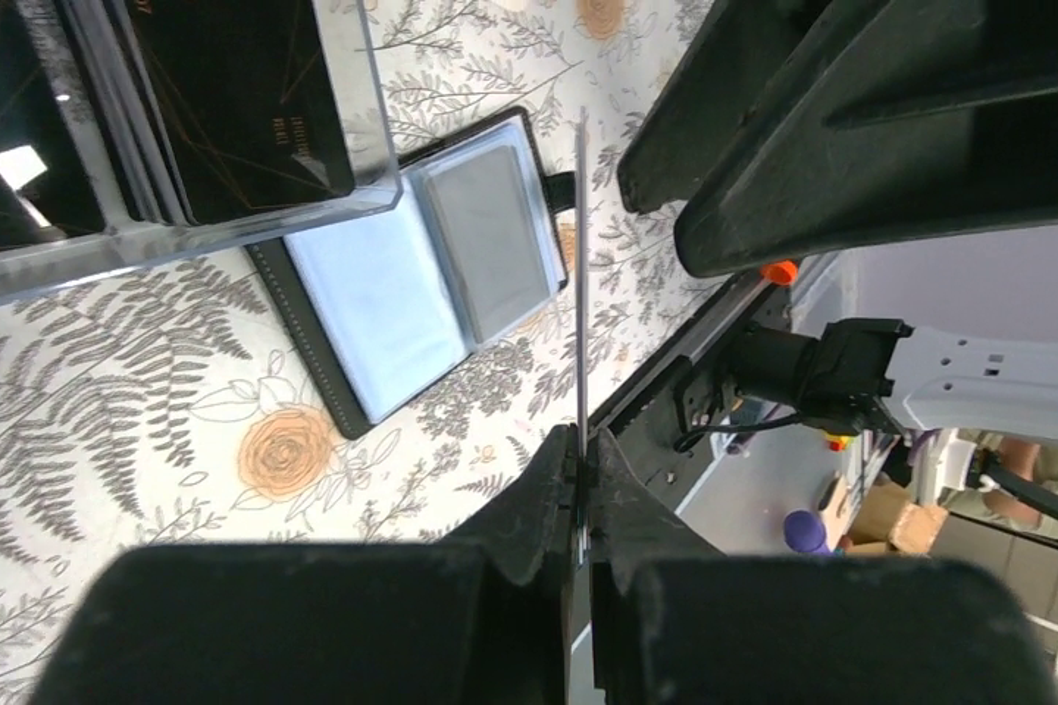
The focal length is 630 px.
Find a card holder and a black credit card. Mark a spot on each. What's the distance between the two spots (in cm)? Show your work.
Card holder: pixel (359, 403), depth ≈ 28.1 cm
Black credit card: pixel (229, 52), depth ≈ 18.4 cm
Offset in the image plane ≈ 11.0 cm
Depth offset = 28.1 - 18.4 = 9.7 cm
Distance = √(offset in the image plane² + depth offset²) = √(11.0² + 9.7²) = 14.7 cm
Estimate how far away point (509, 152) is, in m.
0.312
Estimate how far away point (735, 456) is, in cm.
61.9
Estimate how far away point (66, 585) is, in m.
0.214
